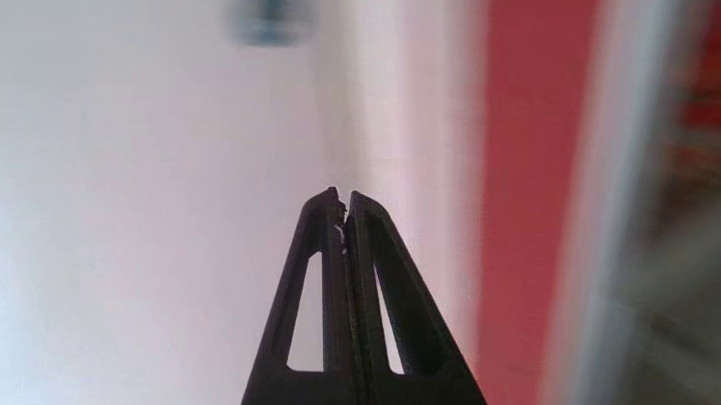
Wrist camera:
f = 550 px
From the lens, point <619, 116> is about 44.6cm away.
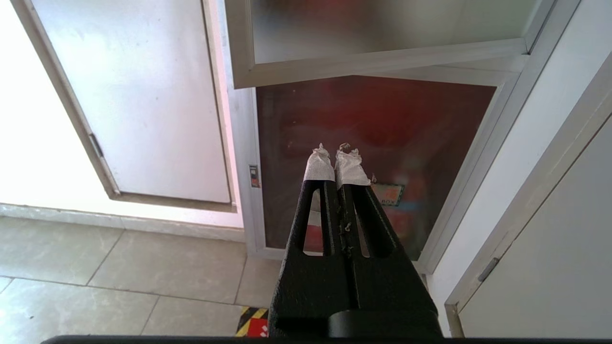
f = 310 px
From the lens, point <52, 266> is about 125.4cm away.
